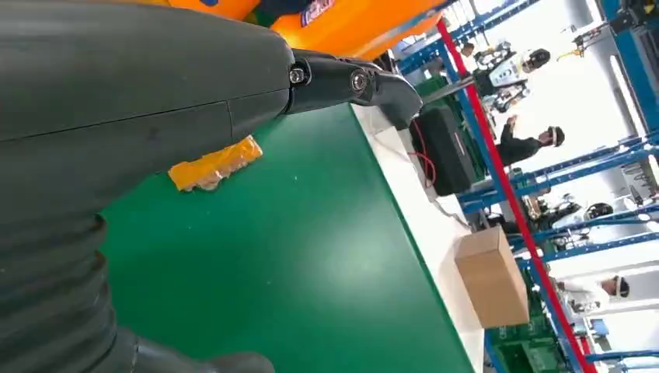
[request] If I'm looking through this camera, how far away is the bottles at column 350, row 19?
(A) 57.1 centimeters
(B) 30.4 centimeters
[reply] (B)
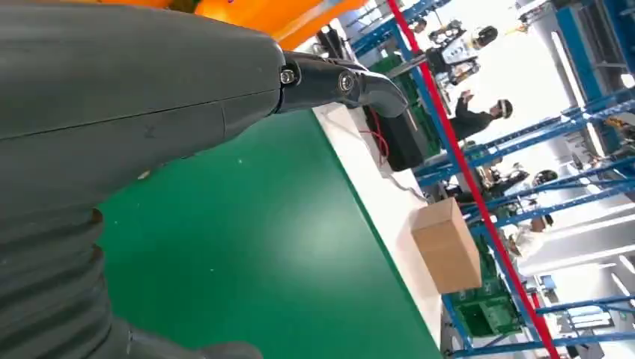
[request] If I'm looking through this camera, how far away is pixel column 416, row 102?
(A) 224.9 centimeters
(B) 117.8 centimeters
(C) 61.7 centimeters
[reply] (A)
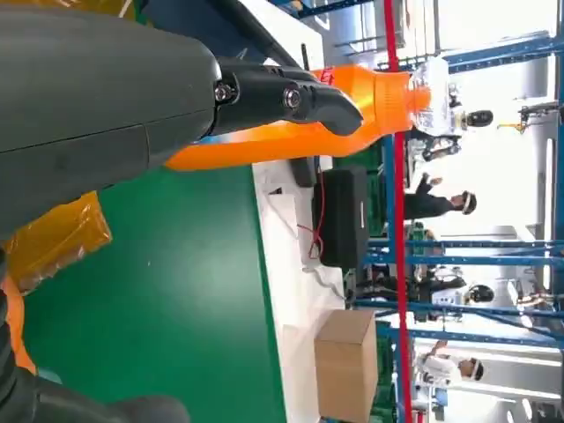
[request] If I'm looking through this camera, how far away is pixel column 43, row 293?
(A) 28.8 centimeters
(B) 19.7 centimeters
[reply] (A)
